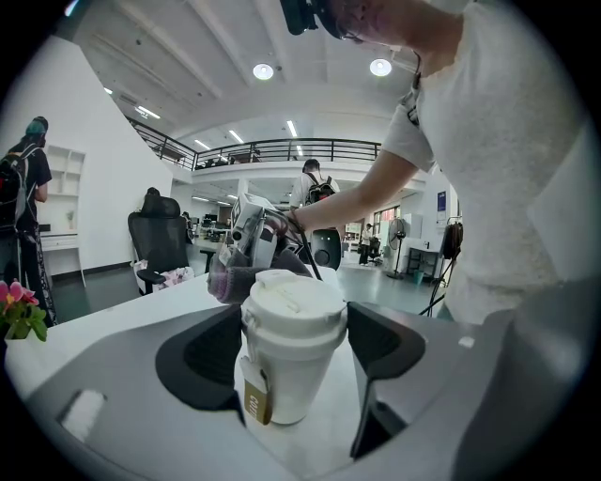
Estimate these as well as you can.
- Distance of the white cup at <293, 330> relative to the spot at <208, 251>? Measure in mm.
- Approximately 1245mm.
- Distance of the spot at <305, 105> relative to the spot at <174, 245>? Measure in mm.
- Approximately 5161mm.
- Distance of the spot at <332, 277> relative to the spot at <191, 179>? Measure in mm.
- Approximately 5849mm.
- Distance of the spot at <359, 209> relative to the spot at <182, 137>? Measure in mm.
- Approximately 7752mm.
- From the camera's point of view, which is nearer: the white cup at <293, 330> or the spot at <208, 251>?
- The white cup at <293, 330>.
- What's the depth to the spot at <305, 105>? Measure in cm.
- It's 354.2cm away.
